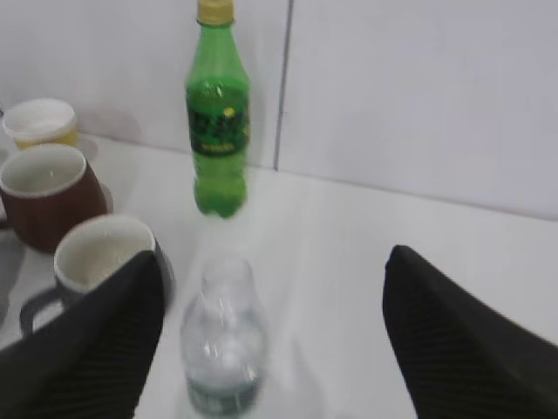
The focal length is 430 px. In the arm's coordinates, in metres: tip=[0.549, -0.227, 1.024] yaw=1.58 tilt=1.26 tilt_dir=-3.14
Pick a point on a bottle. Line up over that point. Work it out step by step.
Bottle: at (221, 340)
Going straight down, the gripper lands: below the picture
Error right in the picture ~ -0.026 m
Error up in the picture ~ 0.045 m
Picture right, in the arm's axes = (cos(yaw), sin(yaw)) = (cos(1.58), sin(1.58)) = (-0.009, 1.000)
Picture up, in the arm's axes = (-sin(yaw), cos(yaw)) = (-1.000, -0.009)
Move = error right * picture right + error up * picture up = -0.026 * (-0.009, 1.000) + 0.045 * (-1.000, -0.009) = (-0.045, -0.026) m
New position = tip + move = (0.549, -0.227) + (-0.045, -0.026) = (0.504, -0.253) m
Distance to move = sqrt((-0.045)**2 + (-0.026)**2) = 0.052 m
Lined up before the move (within 0.02 m)? 0.052 >= 0.02, so no
